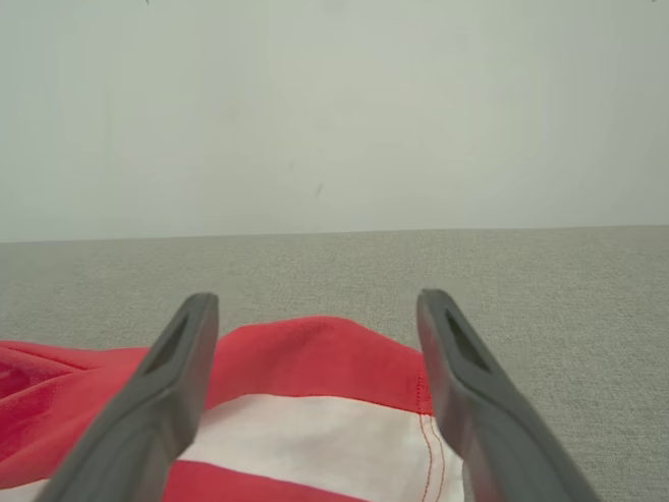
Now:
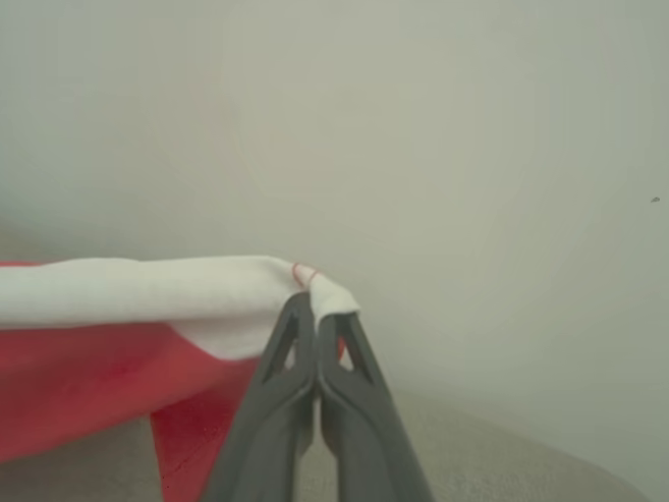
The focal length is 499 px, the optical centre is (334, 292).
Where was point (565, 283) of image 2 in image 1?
[611, 99]
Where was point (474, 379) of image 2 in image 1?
[571, 220]
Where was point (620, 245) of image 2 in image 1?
[640, 46]
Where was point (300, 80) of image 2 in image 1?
[340, 38]
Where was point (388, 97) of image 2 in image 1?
[410, 18]
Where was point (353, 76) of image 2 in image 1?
[378, 16]
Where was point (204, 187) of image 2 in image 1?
[295, 159]
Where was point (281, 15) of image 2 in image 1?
out of view
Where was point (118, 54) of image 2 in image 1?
[200, 85]
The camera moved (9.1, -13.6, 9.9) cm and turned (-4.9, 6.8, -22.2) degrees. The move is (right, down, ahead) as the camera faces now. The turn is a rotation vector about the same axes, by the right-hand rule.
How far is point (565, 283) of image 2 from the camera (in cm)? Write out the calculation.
Match in image 1: (611, 99)
Lens distortion: small
With the camera's turn undone = (611, 99) rotated by (4.9, -6.8, 22.2) degrees = (602, 169)
Parallax in y = 169 − 283 = -114 px
Pixels from centre = 169 − 292 = -123 px
Depth = (focal length × move down − pixels from centre × move ahead) / parallax = (499 × (-13.6) − (-123) × 9.9) / (-114) = (-6786.4 − (-1217.7)) / (-114) = -5568.7 / (-114) = 48.8 cm
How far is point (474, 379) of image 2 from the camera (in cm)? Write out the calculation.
Match in image 1: (571, 220)
Lens distortion: small
With the camera's turn undone = (571, 220) rotated by (4.9, -6.8, 22.2) degrees = (522, 262)
Parallax in y = 262 − 379 = -117 px
Pixels from centre = 262 − 292 = -30 px
Depth = (focal length × move down − pixels from centre × move ahead) / parallax = (499 × (-13.6) − (-30) × 9.9) / (-117) = (-6786.4 − (-297)) / (-117) = -6489.4 / (-117) = 55.5 cm
